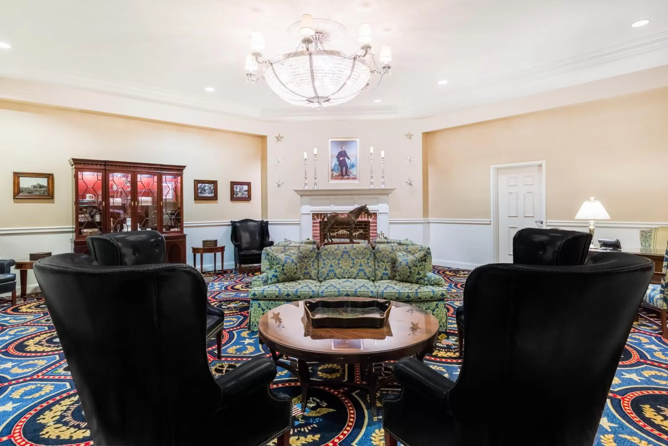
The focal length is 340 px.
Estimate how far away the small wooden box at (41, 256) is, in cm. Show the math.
Edge pixels: (29, 257), (51, 254)
True span: about 30.1 cm
Apparent span = sqrt((51 - 29)^2 + (257 - 254)^2) = 22 px
Distance = focal length * true span / apparent span = 340 * 30.1 / 22 = 465.2 cm
